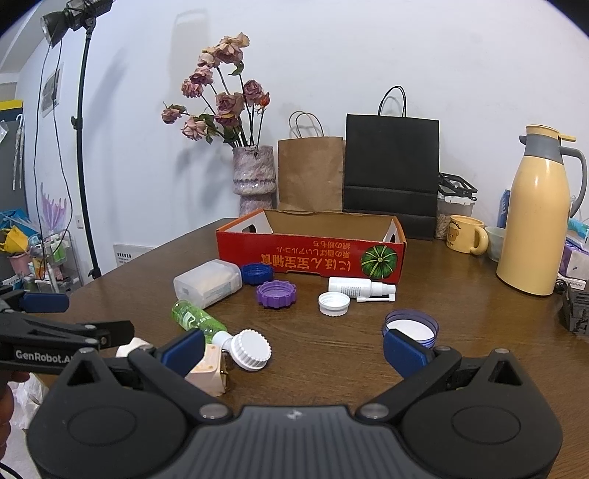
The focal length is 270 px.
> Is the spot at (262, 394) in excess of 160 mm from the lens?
yes
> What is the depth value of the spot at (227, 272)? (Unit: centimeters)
I'd say 39.4 cm.
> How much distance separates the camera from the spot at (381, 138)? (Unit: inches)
25.2 in from the camera.
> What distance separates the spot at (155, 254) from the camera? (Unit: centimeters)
Approximately 59.8 cm.
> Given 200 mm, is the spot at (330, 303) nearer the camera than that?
no
